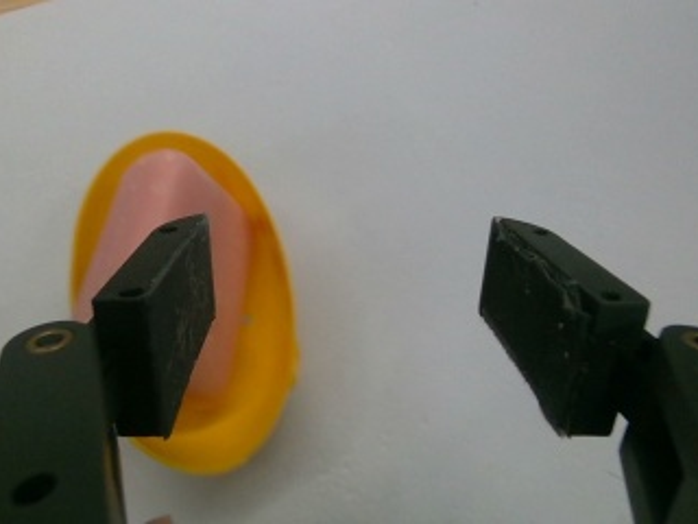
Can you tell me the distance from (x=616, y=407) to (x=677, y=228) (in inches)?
8.56

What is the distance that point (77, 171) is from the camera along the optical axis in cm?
23.6

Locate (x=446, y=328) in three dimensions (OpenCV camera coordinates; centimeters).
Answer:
(4.3, 3.0, 21.8)

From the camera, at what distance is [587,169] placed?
0.27 metres

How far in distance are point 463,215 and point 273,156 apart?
0.342ft

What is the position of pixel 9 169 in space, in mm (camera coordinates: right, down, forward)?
(-175, -48, 232)

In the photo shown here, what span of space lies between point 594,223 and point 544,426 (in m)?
0.11

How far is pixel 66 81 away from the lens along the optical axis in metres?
0.26

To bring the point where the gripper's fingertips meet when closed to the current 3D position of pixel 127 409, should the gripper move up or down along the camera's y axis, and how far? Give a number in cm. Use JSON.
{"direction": "down", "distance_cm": 3.0}

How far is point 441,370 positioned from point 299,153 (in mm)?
133

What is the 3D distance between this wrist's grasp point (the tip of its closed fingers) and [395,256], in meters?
0.13

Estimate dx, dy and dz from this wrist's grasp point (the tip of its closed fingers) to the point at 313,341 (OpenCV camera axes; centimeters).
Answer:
(-1.4, 4.0, 10.0)

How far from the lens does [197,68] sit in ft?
0.91

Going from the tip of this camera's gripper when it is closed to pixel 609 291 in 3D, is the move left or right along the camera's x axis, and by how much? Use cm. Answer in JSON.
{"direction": "right", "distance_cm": 4.5}

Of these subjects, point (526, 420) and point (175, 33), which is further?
point (175, 33)

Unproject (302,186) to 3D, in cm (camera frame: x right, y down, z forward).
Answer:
(-2.5, -3.9, 24.5)

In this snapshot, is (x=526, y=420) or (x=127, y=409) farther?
(x=526, y=420)

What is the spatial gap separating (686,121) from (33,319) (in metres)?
0.36

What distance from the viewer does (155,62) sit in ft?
0.91

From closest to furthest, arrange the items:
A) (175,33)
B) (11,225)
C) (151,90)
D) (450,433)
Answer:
1. (450,433)
2. (11,225)
3. (151,90)
4. (175,33)

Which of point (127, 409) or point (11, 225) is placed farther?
point (11, 225)

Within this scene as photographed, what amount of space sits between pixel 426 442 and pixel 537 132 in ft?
0.61

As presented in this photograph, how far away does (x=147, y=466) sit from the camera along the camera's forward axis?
17.8 cm

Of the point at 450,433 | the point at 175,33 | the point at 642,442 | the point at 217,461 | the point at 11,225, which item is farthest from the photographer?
the point at 175,33

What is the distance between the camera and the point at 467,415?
0.658ft

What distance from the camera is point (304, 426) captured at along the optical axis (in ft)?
0.63

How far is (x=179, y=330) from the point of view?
0.290 feet
